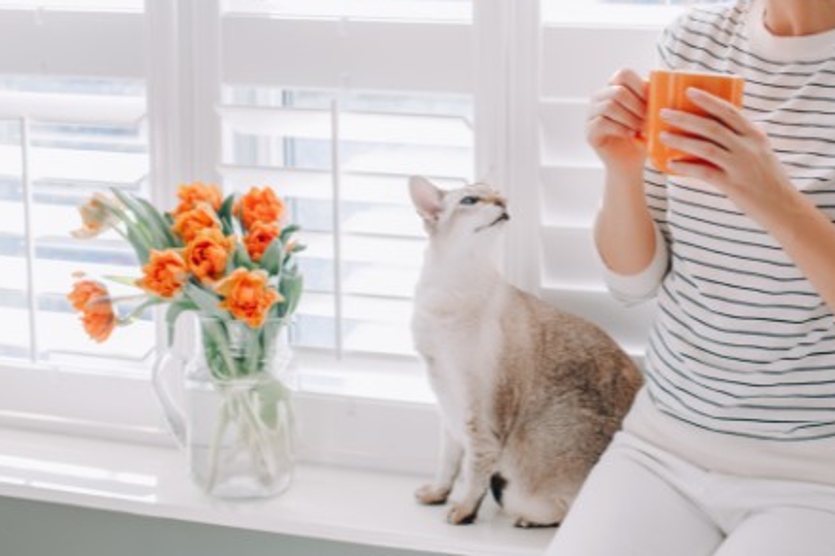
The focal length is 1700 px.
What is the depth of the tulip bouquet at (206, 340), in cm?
205.9
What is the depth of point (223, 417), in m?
2.086
